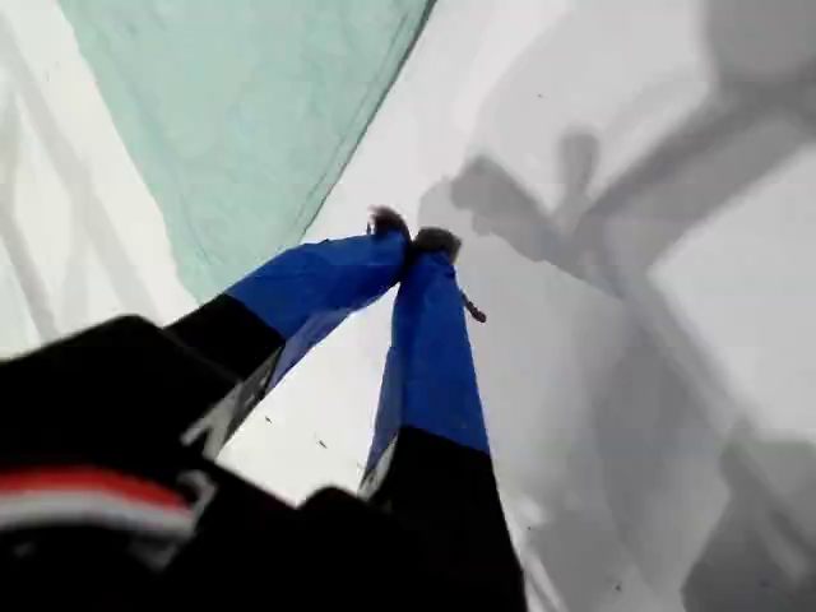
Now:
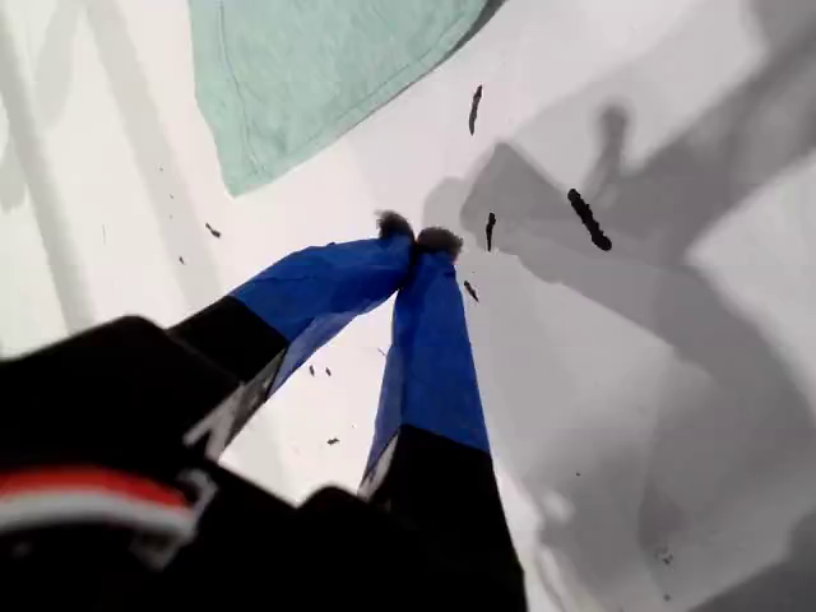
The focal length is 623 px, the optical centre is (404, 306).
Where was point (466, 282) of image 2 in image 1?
hidden
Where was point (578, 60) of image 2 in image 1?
[423, 170]
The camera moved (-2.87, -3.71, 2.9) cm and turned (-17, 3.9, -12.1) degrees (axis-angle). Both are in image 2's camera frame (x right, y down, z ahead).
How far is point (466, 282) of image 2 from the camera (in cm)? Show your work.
Match in image 1: hidden, so can't triangulate
Depth by eye: about 16.6 cm
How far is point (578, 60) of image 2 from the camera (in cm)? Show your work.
Match in image 1: (423, 170)
Lens distortion: small
Corrected for the turn = (423, 170) rotated by (17, -3.9, 12.1) degrees = (433, -38)
Parallax in x = 433 - 578 = -145 px
Pixels from centre = 433 - 404 = 29 px
Depth = (focal length * move right - pixels from centre * move ahead) / parallax = (623 * (-2.87) - 29 * 2.9) / (-145) = (-1788.01 - 84.1) / (-145) = -1872.11 / (-145) = 12.9 cm
